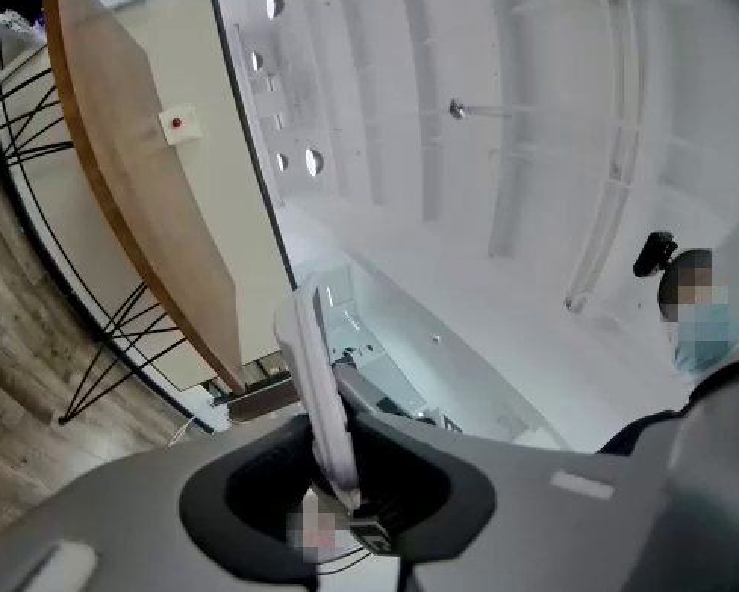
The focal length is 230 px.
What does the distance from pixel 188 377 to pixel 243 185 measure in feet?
3.676

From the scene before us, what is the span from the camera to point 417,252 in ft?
11.356

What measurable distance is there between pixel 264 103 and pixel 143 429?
6178mm

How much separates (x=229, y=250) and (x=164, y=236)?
0.523m

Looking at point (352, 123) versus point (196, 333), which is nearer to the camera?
point (196, 333)

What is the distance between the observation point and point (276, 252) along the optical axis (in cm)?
96.5

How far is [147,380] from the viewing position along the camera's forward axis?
842 mm

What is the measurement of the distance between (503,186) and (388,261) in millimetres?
1780

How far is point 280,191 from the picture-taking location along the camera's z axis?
5.494m

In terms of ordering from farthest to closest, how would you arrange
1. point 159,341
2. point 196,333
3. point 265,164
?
point 265,164 → point 159,341 → point 196,333

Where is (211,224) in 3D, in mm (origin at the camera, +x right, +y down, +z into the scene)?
(-618, -293, 761)

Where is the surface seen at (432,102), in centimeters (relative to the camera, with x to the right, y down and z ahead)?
(87.4, -249.8, 247.2)

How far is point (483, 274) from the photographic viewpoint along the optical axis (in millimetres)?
2933

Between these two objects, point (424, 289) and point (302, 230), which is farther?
point (302, 230)

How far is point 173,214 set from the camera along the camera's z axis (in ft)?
1.436

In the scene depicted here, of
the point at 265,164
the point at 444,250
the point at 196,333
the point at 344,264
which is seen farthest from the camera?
the point at 265,164

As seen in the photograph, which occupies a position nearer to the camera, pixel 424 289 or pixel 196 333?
pixel 196 333

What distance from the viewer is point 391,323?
4.202 meters

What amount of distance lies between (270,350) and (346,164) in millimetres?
4507

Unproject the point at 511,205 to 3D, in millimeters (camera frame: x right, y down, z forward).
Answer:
(1617, -1029, 2359)

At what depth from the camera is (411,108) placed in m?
2.787

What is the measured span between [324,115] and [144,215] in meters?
5.269

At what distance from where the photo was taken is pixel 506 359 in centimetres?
218.7
